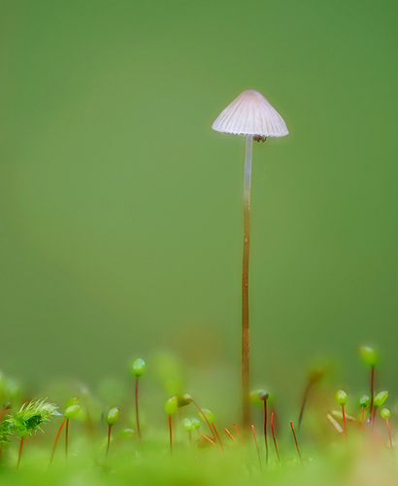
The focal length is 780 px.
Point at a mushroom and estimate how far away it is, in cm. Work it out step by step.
Location: (258, 130)
Opposite edges: (244, 425), (249, 89)
Span in the image = sqrt((249 - 244)^2 + (425 - 89)^2) = 336 px
True span: about 5.1 cm
Distance from the camera = focal length * true span / span in the image = 780 * 5.1 / 336 = 11.8 cm
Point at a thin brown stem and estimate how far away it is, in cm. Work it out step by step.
Location: (245, 290)
Opposite edges: (245, 427), (248, 135)
Span in the image = sqrt((248 - 245)^2 + (427 - 135)^2) = 292 px
True span: about 4.6 cm
Distance from the camera = focal length * true span / span in the image = 780 * 4.6 / 292 = 12.3 cm
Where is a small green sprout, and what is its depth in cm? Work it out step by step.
Location: (137, 373)
Opposite edges: (138, 358), (140, 439)
Span in the image = sqrt((140 - 138)^2 + (439 - 358)^2) = 81 px
True span: about 1.2 cm
Distance from the camera = focal length * true span / span in the image = 780 * 1.2 / 81 = 11.6 cm
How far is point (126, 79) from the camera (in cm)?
14.0
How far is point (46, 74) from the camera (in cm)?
14.0
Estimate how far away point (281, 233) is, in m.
0.14
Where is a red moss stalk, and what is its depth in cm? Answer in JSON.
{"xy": [274, 435], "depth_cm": 12.6}
